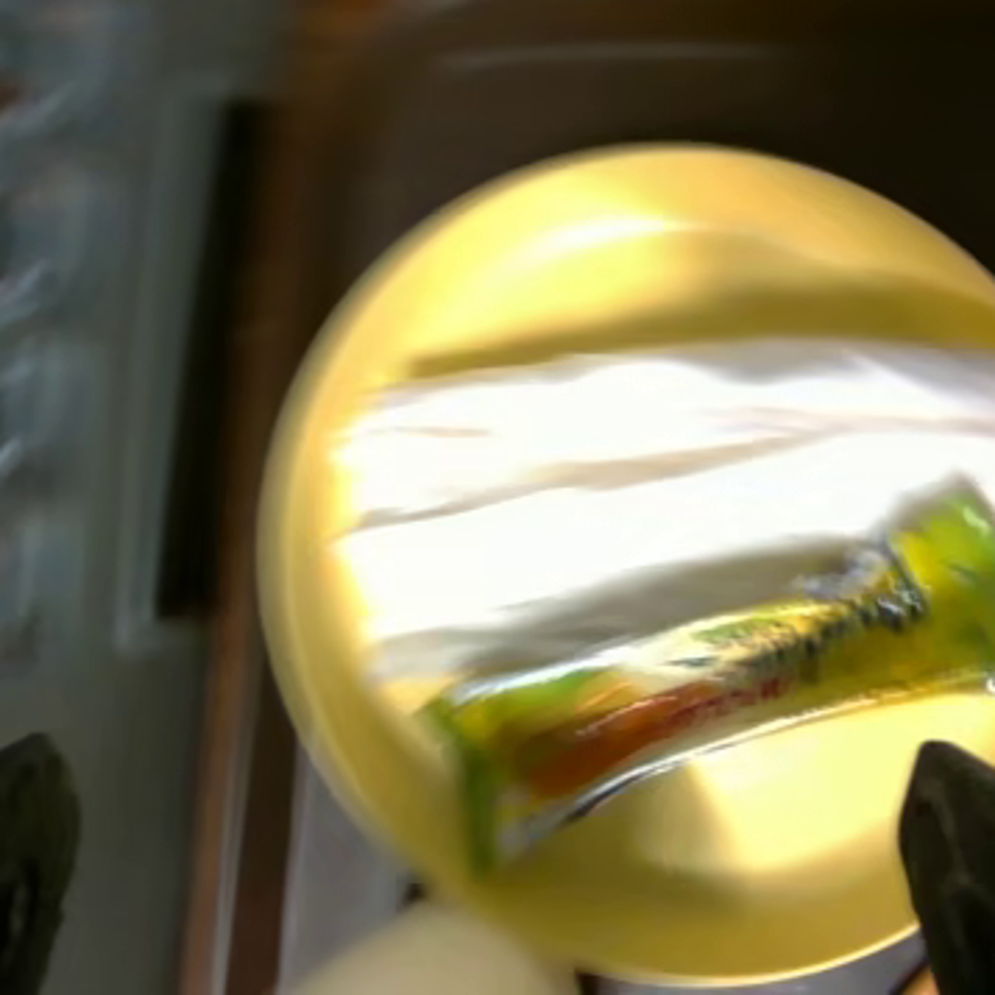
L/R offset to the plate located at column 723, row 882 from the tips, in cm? right: 5.8
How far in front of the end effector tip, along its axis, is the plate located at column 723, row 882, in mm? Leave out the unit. 84
